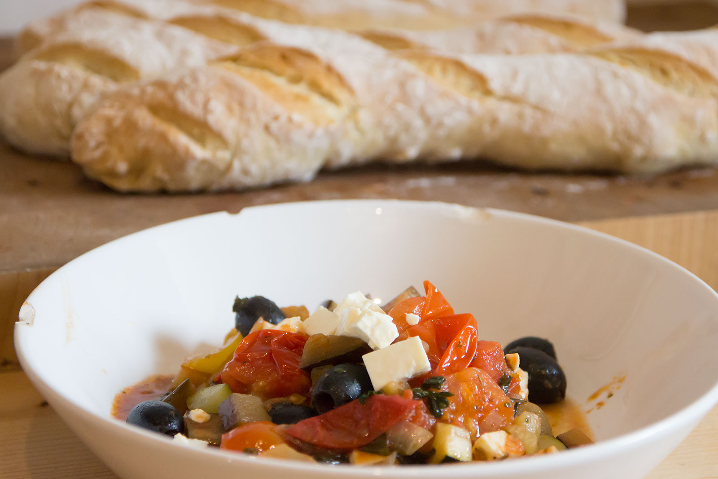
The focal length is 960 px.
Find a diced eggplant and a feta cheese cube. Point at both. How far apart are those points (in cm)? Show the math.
Diced eggplant: pixel (332, 350), depth ≈ 32.0 cm
Feta cheese cube: pixel (365, 321), depth ≈ 31.3 cm
Gap across the image ≈ 1.5 cm
Depth gap = 32.0 - 31.3 = 0.7 cm
Straight-line distance = sqrt(gap across the image^2 + depth gap^2) = sqrt(1.5^2 + 0.7^2) = 1.7 cm
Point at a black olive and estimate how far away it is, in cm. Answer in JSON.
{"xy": [339, 386], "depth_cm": 30.0}
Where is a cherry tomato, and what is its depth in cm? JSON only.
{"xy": [353, 422], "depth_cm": 29.4}
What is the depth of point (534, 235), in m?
0.40
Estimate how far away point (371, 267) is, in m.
0.41
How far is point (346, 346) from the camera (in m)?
0.32
